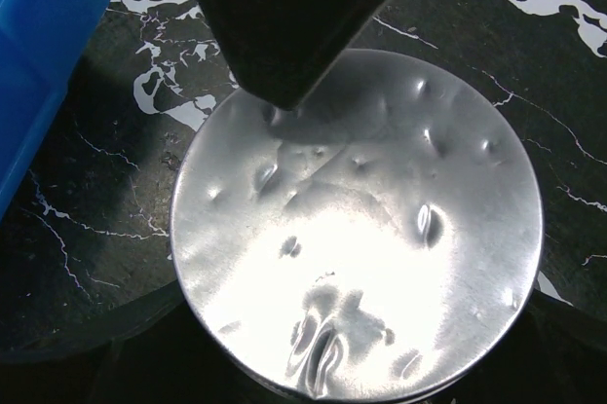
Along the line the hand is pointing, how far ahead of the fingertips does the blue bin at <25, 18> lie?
4 cm

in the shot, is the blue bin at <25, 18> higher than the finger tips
Yes

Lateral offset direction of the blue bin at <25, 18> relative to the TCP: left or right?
Left

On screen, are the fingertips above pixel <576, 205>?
No

